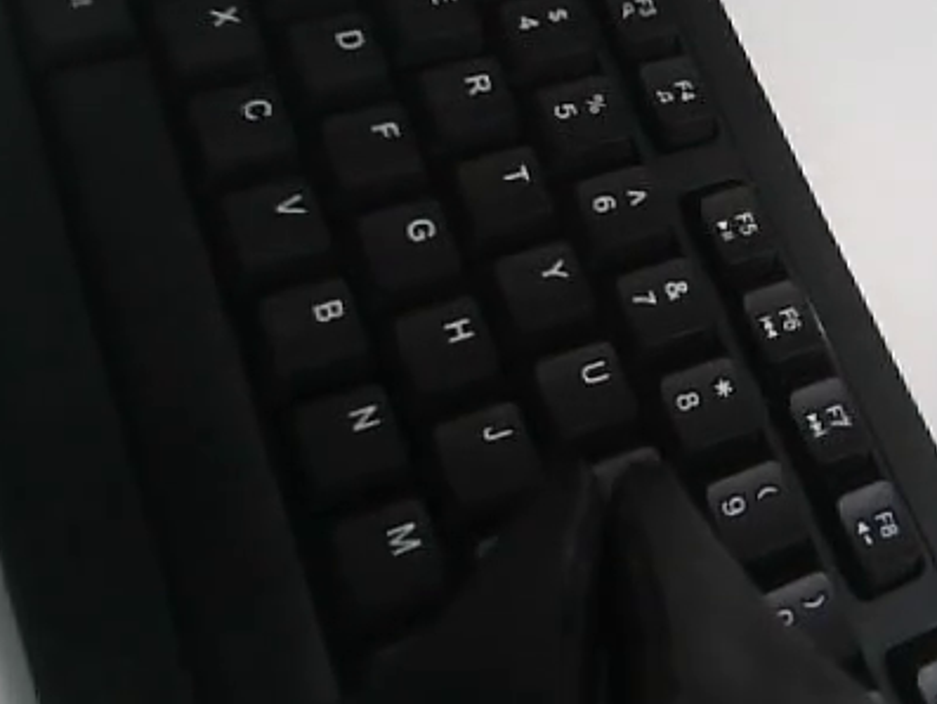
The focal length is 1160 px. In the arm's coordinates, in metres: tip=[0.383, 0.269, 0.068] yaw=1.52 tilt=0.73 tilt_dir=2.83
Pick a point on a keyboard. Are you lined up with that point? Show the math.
Keyboard: pixel (364, 190)
Where the gripper would land if it went straight down: (479, 641)
Offset right in the image ≈ -0.026 m
Offset up in the image ≈ 0.071 m
Image right, in the arm's axes = (cos(yaw), sin(yaw)) = (cos(1.52), sin(1.52)) = (0.051, 0.999)
Image up, in the arm's axes = (-sin(yaw), cos(yaw)) = (-0.999, 0.051)
Move = offset right · image right + offset up · image up = -0.026 · (0.051, 0.999) + 0.071 · (-0.999, 0.051) = (-0.072, -0.022) m
Target = tip + move = (0.383, 0.269) + (-0.072, -0.022) = (0.311, 0.247) m
Length of the move = √((-0.072)² + (-0.022)²) = 0.075 m
Lined up (within 0.02 m)? 0.075 ≥ 0.02, so no
